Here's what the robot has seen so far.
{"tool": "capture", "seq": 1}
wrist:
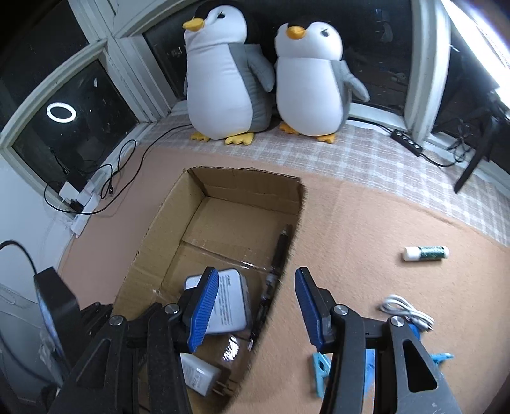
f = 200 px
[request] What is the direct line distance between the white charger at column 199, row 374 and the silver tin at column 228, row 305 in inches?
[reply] 3.4
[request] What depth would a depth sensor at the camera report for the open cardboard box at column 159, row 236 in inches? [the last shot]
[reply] 9.2
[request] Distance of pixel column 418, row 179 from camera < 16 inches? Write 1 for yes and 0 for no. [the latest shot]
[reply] 1
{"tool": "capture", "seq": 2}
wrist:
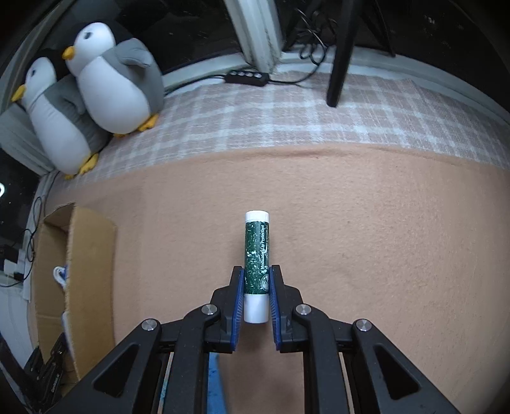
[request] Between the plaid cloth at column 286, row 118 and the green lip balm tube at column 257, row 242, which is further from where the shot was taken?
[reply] plaid cloth
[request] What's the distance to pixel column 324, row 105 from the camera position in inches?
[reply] 7.1
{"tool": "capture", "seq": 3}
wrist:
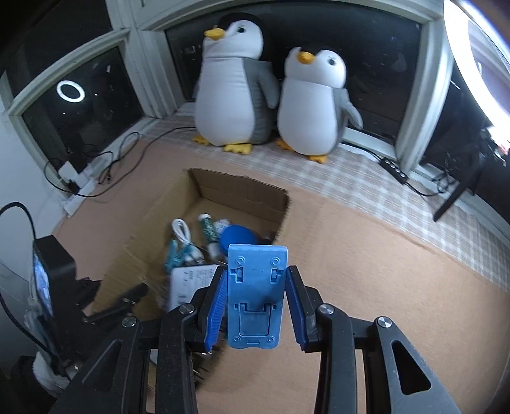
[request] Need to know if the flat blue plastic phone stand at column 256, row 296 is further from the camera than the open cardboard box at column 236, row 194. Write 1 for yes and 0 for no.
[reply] 0
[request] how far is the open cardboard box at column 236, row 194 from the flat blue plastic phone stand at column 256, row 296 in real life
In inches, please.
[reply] 7.3
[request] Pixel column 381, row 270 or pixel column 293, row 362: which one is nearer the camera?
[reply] pixel column 293, row 362
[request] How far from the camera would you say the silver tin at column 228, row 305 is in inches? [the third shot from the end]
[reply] 7.2
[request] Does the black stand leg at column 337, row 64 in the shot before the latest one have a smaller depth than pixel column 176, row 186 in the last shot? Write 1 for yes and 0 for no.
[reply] 1
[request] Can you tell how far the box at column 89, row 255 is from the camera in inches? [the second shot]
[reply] 5.5
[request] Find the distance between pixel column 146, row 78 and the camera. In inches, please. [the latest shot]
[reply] 16.8
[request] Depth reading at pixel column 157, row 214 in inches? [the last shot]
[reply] 9.9
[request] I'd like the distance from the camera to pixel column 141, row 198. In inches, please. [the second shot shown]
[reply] 7.6
